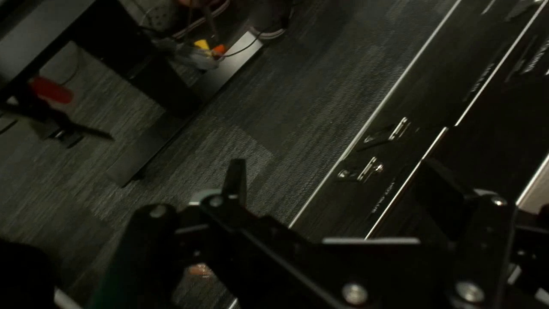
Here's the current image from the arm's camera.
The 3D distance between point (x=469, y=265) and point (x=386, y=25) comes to 1260 millimeters.
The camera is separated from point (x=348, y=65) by 1155 millimeters.
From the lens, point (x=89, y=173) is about 1090 millimeters away.
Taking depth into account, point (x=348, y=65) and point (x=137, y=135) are 793 millimeters apart.
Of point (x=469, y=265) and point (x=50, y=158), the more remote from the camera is point (x=50, y=158).
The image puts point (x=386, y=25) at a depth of 1169 millimeters.
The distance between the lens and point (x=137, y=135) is 1103 millimeters.
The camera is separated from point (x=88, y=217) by 1082 millimeters.
